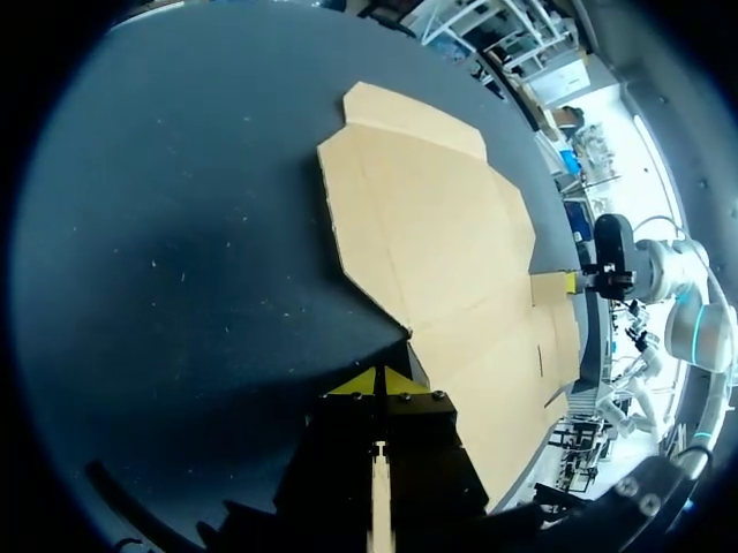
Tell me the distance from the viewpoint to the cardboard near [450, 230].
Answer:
0.17 meters
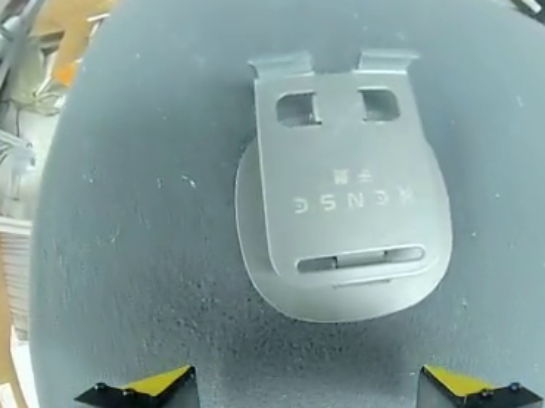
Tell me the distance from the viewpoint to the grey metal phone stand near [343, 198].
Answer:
0.10 meters
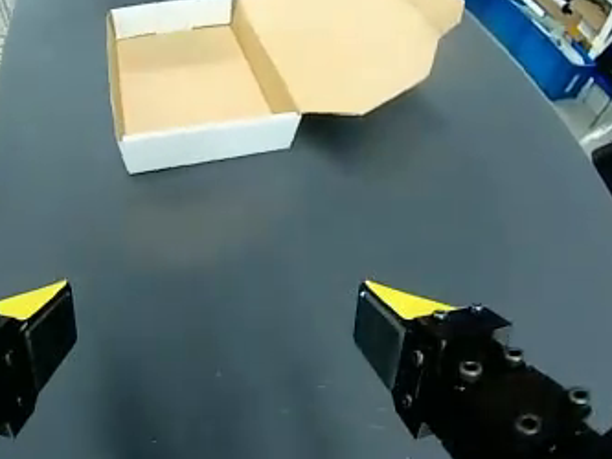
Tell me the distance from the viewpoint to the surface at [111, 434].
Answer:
0.20 meters
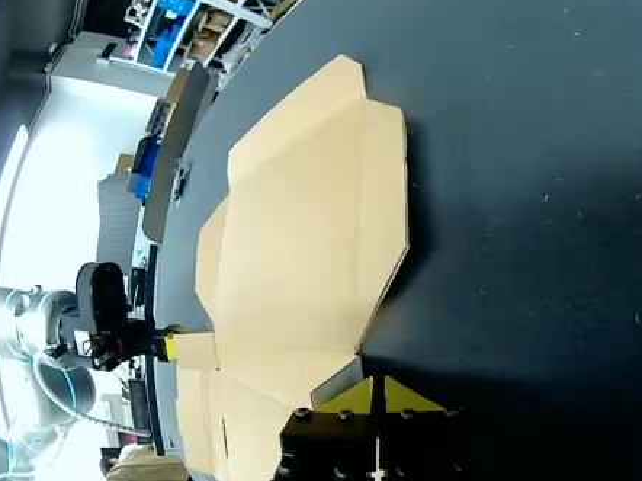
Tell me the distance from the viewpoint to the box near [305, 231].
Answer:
0.18 meters
